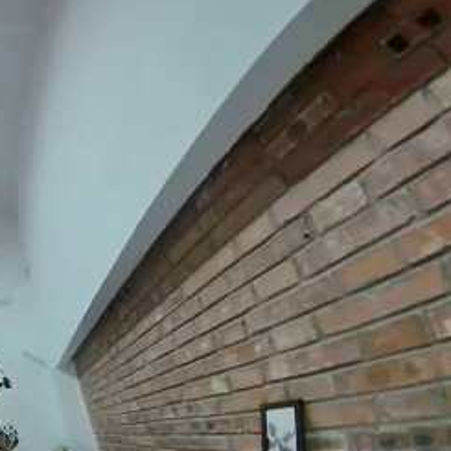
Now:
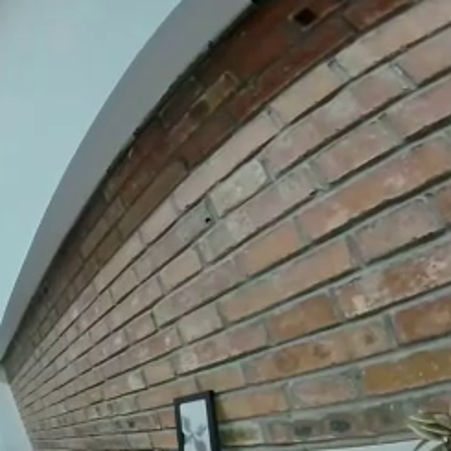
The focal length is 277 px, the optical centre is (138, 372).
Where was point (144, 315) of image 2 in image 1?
[234, 322]
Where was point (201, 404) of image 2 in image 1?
[290, 411]
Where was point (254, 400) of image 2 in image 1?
[344, 411]
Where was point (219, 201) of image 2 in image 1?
[319, 219]
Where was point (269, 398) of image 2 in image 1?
[358, 410]
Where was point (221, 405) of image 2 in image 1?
[309, 414]
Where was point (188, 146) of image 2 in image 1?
[287, 163]
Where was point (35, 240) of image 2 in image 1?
[127, 245]
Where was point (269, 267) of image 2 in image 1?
[366, 286]
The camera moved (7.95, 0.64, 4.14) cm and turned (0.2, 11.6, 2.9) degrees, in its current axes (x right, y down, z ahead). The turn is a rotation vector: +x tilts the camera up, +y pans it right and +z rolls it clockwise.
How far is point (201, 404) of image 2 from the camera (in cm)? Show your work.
In image 1: (290, 411)
Lens distortion: too large to triangulate
Estimated depth ~ 55.8 cm
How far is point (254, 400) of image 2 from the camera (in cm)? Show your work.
In image 1: (344, 411)
Lens distortion: too large to triangulate
Estimated depth ~ 48.3 cm
